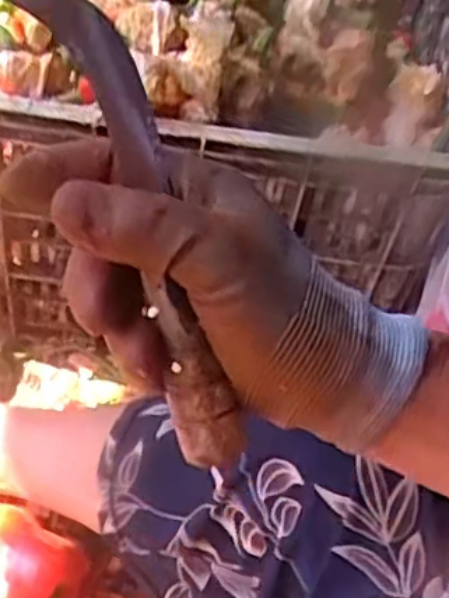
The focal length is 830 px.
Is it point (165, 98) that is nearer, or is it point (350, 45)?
point (165, 98)

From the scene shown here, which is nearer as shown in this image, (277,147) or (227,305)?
(227,305)

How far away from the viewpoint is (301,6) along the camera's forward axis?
29.12 inches

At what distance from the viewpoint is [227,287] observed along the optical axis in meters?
0.276

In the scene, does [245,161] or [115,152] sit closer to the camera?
[115,152]

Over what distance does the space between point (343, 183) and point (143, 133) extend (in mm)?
386

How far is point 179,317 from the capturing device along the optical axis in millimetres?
300

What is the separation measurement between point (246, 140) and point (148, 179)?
333 millimetres

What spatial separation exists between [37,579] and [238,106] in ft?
1.303

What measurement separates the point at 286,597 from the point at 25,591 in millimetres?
215

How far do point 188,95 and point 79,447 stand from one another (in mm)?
276

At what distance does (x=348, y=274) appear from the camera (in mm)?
743

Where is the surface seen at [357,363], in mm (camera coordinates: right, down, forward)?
(46, 23, 292)

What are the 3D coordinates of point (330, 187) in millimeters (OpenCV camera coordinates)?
(83, -87, 671)

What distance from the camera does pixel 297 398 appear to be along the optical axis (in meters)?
0.300

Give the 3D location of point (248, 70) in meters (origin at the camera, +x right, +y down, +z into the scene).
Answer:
(0.017, -0.175, 0.658)

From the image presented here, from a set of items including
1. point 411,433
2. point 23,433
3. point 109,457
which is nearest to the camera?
point 411,433

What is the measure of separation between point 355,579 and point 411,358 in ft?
0.493

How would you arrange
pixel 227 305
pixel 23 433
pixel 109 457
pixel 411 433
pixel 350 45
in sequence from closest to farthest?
pixel 227 305, pixel 411 433, pixel 109 457, pixel 23 433, pixel 350 45

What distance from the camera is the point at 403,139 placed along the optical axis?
747mm

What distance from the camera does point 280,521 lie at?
0.432 meters

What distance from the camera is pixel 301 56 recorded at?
75.2cm

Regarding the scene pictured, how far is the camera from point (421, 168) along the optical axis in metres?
0.640
